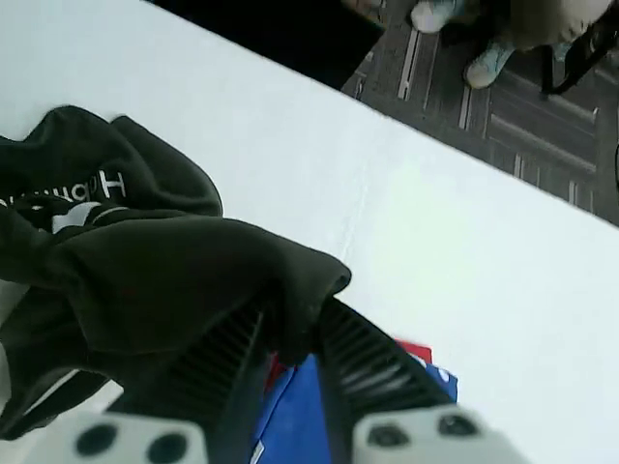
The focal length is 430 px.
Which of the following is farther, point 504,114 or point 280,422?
point 504,114

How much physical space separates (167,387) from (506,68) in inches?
67.55

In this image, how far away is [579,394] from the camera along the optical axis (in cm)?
41.1

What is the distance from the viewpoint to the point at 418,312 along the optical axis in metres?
0.385

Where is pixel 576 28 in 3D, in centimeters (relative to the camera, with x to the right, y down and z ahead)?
(67.7, -53.6, 114.4)

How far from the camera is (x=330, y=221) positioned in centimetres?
38.5

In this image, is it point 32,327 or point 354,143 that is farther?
point 354,143

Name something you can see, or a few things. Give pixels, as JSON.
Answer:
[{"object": "black shirt", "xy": [146, 280]}]

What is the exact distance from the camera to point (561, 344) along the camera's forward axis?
421 mm

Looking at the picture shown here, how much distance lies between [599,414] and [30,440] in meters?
0.466

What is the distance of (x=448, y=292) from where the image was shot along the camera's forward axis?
0.400 meters

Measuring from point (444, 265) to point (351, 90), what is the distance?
993mm

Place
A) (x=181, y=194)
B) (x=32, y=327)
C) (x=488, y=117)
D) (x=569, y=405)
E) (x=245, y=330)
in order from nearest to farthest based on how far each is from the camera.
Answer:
(x=245, y=330) < (x=32, y=327) < (x=181, y=194) < (x=569, y=405) < (x=488, y=117)

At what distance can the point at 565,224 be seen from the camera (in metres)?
0.467

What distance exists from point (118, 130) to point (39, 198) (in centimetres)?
7.6

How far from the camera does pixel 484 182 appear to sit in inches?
17.70

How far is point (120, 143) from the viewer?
1.069 ft

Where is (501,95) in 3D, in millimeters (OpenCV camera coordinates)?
(622, -468, 1492)
